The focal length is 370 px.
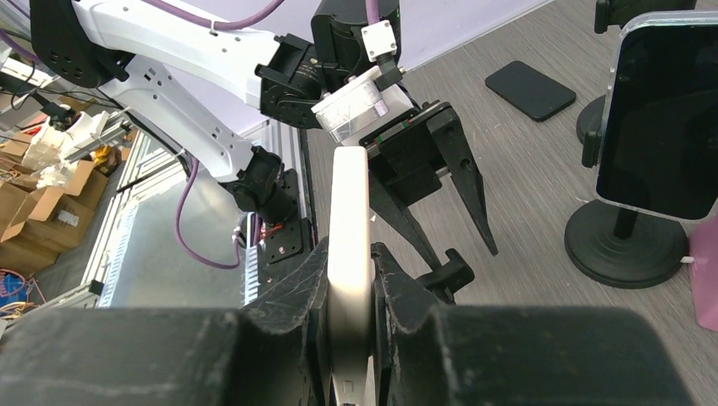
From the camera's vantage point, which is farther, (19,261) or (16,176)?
(16,176)

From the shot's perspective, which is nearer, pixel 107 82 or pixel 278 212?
pixel 107 82

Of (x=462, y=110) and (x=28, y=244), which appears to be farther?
(x=28, y=244)

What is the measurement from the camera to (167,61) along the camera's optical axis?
1.205ft

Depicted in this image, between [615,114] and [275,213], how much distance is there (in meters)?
0.504

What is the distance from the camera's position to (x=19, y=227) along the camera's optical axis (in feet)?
7.878

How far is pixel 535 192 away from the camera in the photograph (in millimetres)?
493

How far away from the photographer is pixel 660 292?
37.4 cm

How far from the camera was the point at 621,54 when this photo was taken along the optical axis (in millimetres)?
212

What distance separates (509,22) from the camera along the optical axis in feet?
2.339

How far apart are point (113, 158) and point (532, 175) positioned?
11.050 ft

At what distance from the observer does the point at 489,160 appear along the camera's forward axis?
0.552 meters

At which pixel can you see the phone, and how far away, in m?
[349, 229], 0.109 m

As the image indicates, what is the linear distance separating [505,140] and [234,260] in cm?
50.4

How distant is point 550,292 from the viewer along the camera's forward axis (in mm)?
417

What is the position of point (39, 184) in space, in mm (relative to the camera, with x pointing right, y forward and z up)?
(-2392, 2693, 144)

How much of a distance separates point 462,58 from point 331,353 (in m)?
0.721

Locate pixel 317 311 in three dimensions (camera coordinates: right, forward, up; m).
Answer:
(-0.009, 0.076, -0.022)
